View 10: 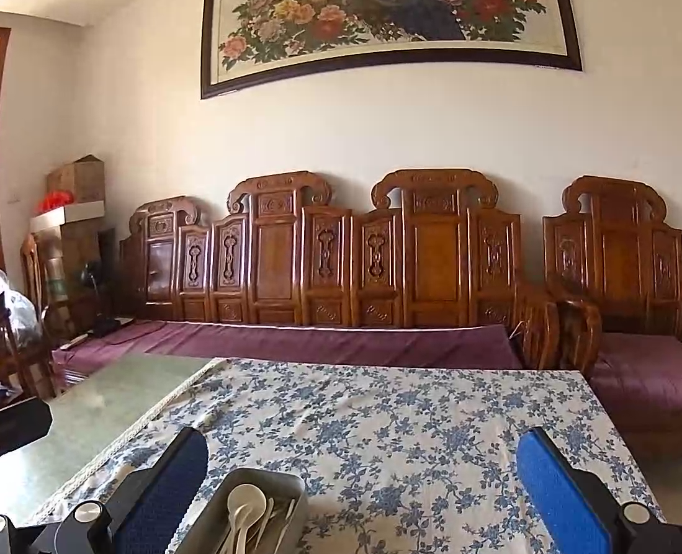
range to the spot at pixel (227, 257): 179 centimeters
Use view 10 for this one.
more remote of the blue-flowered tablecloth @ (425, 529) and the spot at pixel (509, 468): The spot at pixel (509, 468)
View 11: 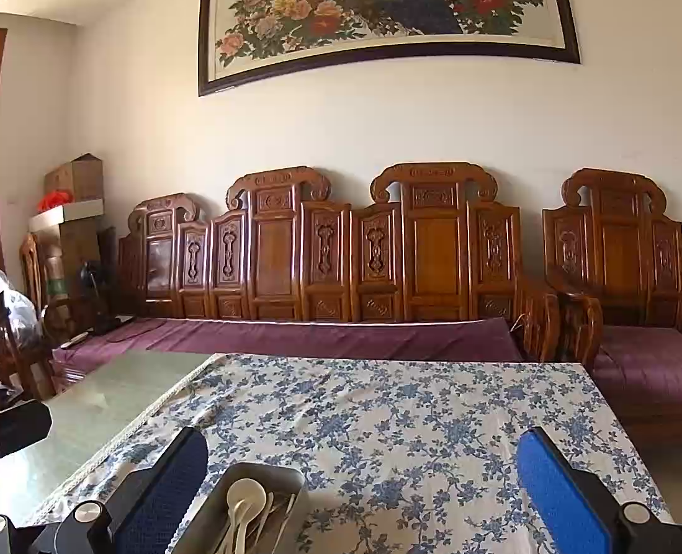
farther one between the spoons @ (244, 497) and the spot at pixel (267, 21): The spot at pixel (267, 21)
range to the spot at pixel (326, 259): 164 centimeters
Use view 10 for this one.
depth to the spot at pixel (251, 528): 42 centimeters
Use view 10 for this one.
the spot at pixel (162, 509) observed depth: 8 centimeters
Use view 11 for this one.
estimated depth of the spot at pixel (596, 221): 130 centimeters
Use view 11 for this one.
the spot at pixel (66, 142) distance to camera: 209 centimeters
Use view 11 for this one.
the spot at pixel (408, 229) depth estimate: 154 centimeters
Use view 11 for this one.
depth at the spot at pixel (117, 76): 188 centimeters
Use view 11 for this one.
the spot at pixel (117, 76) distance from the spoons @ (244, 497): 250 centimeters
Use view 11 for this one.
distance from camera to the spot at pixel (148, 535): 7 centimeters
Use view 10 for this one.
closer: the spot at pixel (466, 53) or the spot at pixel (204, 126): The spot at pixel (466, 53)
